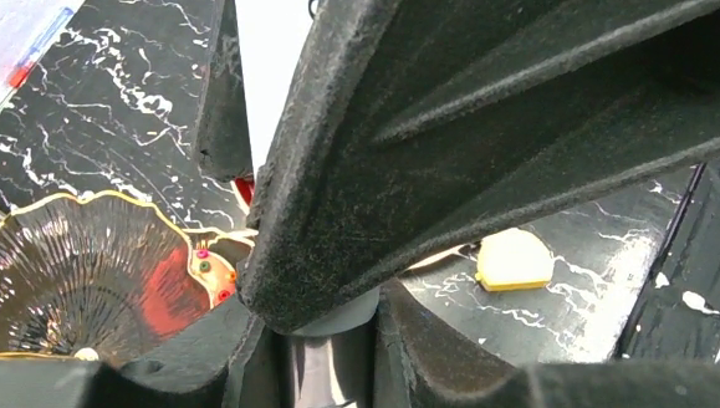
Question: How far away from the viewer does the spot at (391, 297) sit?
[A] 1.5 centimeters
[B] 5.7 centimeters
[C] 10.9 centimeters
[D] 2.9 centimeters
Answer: C

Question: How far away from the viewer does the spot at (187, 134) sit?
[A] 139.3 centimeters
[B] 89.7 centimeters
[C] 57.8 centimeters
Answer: C

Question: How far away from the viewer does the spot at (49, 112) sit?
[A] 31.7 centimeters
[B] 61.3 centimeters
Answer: B

